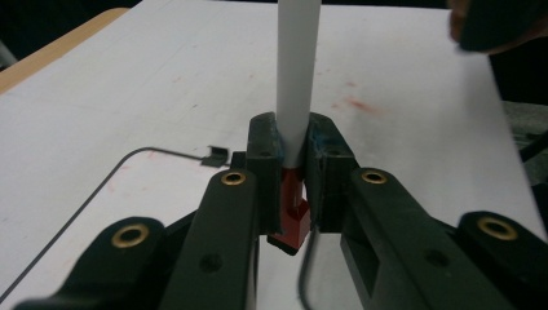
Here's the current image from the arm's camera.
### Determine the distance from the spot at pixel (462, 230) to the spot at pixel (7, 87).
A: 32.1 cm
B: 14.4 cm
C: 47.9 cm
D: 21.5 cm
C

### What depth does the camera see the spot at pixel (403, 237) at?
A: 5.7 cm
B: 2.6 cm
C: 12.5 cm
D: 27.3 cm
A

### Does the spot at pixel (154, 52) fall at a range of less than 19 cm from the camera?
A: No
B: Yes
A

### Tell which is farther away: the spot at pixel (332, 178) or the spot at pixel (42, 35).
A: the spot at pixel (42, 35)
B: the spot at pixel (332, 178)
A

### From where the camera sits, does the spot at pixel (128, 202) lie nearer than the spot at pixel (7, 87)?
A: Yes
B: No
A

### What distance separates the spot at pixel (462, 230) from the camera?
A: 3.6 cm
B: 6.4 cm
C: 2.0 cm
B

